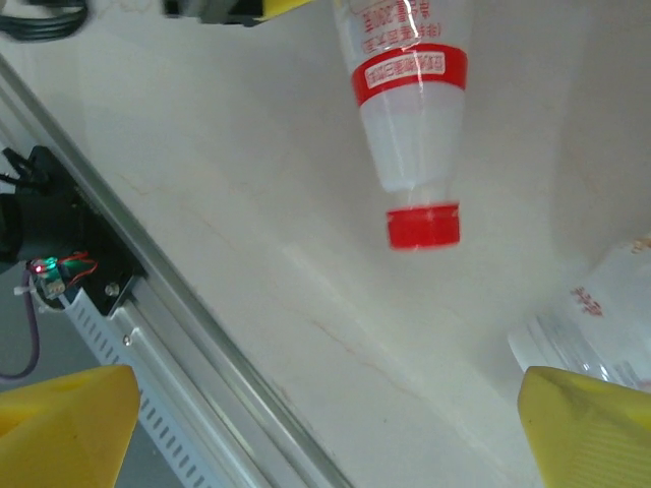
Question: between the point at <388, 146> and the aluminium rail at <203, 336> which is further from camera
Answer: aluminium rail at <203, 336>

